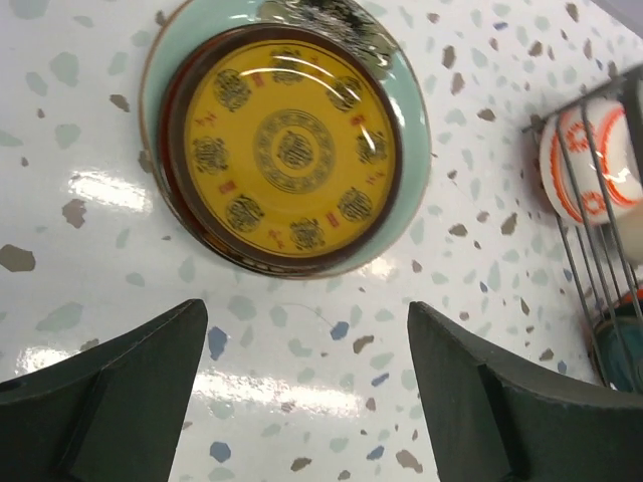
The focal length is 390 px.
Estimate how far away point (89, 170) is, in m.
0.23
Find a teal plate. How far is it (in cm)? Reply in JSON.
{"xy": [197, 20], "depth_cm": 23.3}
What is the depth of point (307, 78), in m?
0.26
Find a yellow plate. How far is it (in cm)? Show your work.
Position in the image: (282, 133)
Endpoints: (185, 69), (381, 221)
Size in pixels = sqrt((381 - 185)**2 + (221 - 69)**2) = 248 px
Real size ~ 15.1 cm
Depth = focal length * real size / size in pixels = 390 * 15.1 / 248 = 23.7 cm
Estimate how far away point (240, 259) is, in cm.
23.3
